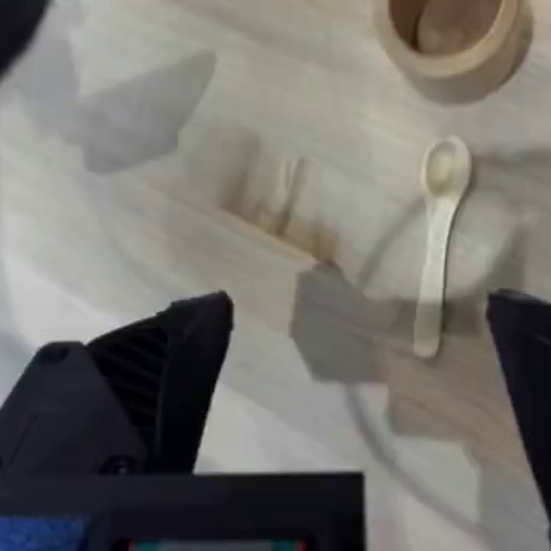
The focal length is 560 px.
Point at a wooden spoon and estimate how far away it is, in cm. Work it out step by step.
Location: (446, 175)
Endpoints: (438, 349), (449, 138)
Size in pixels = √((449 − 438)² + (349 − 138)²) = 211 px
Actual size ≈ 10.6 cm
Depth = focal length × actual size / size in pixels = 560 × 10.6 / 211 = 28.1 cm
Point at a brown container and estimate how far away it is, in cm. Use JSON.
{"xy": [446, 39], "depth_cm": 27.3}
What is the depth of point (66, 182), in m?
0.34
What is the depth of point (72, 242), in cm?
34.6
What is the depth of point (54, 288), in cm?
35.3
